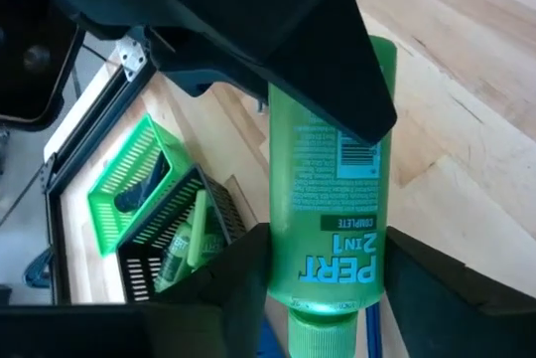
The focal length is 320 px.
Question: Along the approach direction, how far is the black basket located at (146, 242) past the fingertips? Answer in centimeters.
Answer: 23.8cm

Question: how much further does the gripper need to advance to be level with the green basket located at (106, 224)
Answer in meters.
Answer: 0.276m

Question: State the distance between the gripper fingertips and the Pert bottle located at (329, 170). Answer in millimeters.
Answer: 30mm

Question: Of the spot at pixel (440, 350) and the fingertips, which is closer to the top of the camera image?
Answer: the fingertips

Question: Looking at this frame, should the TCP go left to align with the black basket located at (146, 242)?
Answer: yes

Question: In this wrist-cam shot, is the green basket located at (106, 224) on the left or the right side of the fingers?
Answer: left

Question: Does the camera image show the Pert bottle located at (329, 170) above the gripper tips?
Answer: yes

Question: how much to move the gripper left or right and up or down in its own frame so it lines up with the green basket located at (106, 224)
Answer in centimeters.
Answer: 25.8cm to the left / 13.9cm down

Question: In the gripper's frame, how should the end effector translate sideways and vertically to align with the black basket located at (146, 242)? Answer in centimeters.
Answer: 18.9cm to the left / 14.2cm down

